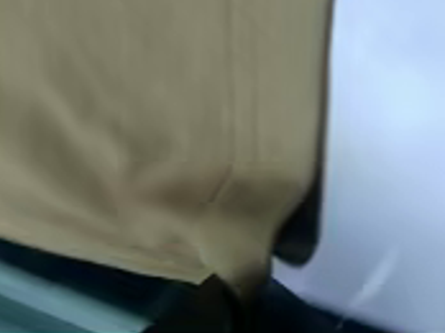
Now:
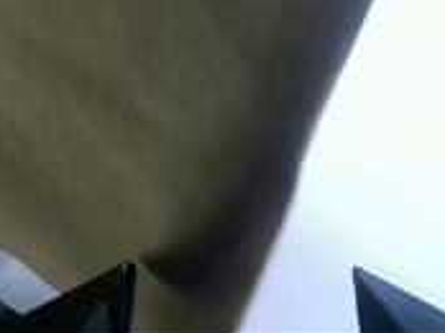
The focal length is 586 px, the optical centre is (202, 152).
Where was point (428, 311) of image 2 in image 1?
on the gripper
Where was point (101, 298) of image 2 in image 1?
on the gripper
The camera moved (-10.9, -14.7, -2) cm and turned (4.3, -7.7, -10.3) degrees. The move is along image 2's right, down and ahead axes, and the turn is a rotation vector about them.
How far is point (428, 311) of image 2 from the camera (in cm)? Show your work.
Same point in image 1: it moves with the camera, so can't triangulate
Depth by eye: about 15.0 cm
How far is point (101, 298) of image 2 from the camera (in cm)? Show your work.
Same point in image 1: it moves with the camera, so can't triangulate
Depth by eye: about 16.1 cm
